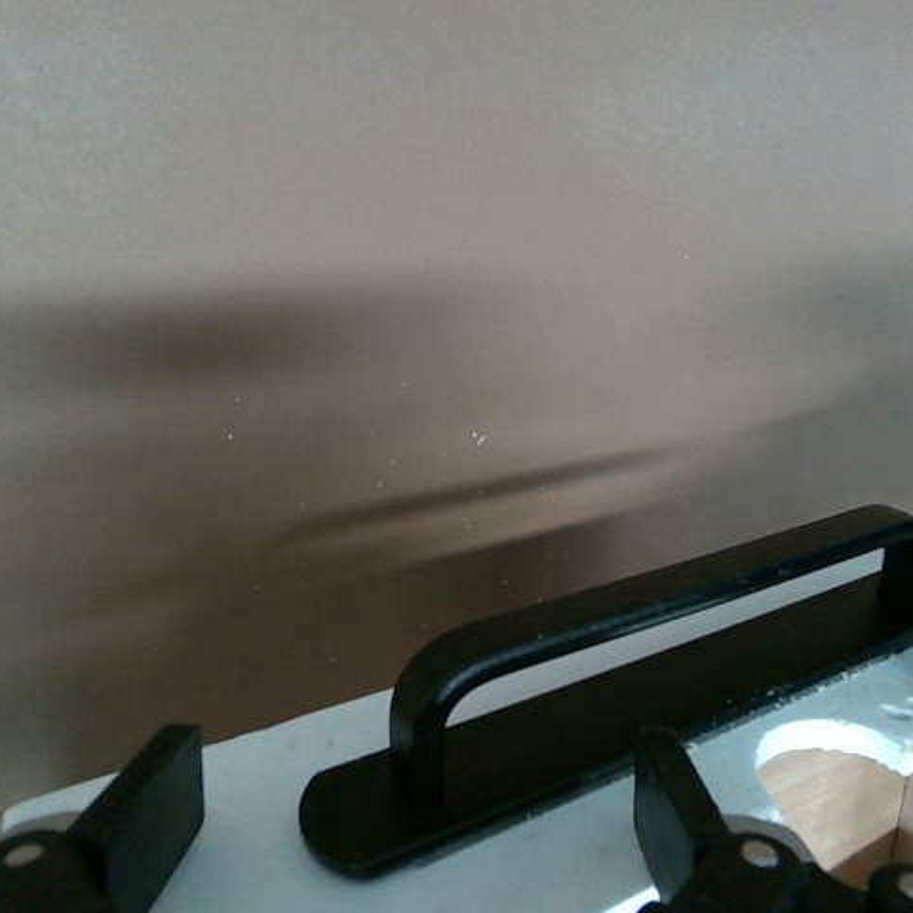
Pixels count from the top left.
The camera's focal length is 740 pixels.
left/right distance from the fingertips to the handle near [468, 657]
right: 0.010 meters
